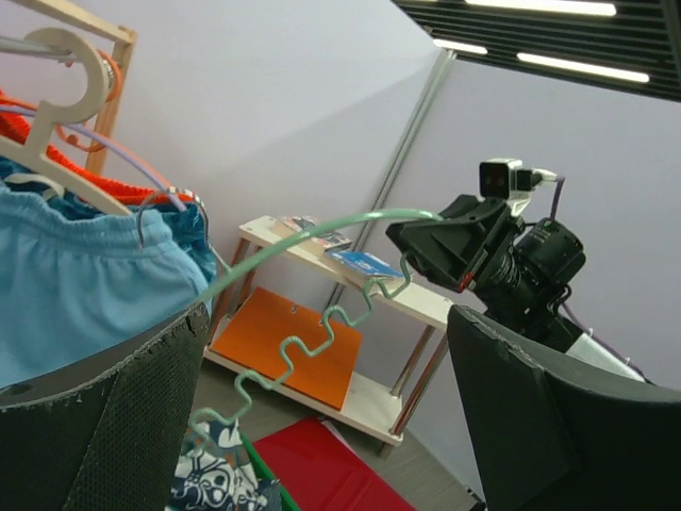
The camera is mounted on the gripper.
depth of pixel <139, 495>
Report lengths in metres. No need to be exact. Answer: 0.09
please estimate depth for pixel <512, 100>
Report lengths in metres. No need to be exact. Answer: 1.08
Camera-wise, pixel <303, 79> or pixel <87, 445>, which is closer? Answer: pixel <87, 445>
